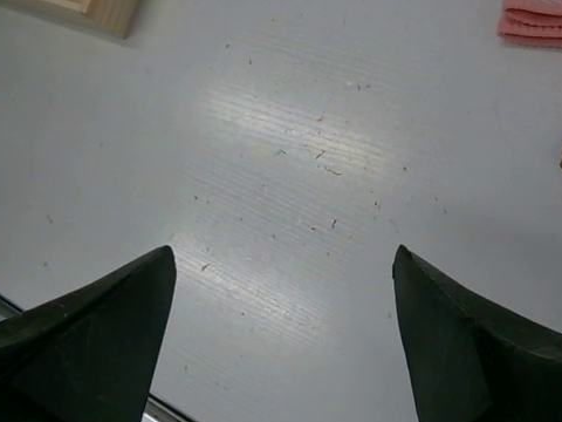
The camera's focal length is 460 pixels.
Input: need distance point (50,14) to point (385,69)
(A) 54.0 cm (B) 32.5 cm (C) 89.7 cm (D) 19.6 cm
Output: B
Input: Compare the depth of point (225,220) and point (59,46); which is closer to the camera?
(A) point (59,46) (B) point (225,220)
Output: B
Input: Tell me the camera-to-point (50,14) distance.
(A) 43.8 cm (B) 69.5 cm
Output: A
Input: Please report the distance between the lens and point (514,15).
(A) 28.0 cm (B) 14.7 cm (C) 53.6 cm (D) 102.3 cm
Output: A
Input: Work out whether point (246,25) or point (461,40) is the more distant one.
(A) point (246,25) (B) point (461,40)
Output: A
